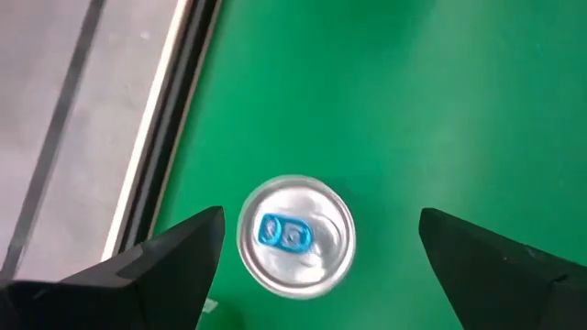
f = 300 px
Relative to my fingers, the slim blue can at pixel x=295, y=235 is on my left.
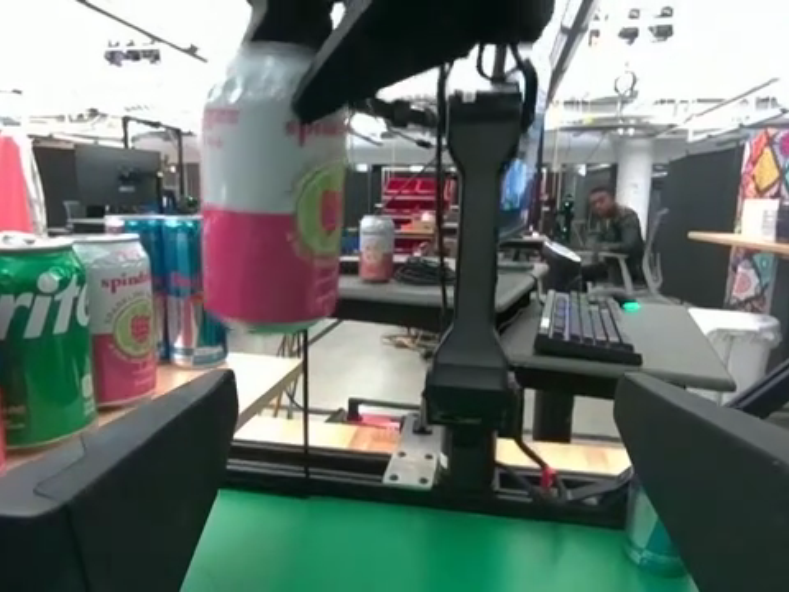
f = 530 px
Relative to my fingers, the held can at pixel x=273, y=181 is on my left.
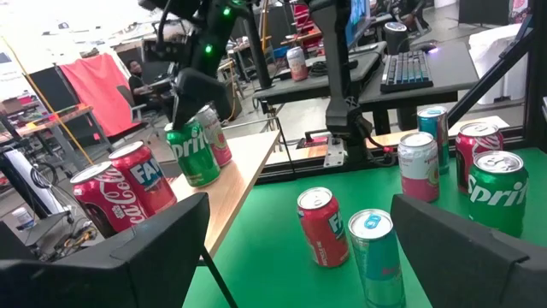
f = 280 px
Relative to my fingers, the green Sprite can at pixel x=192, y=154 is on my left.
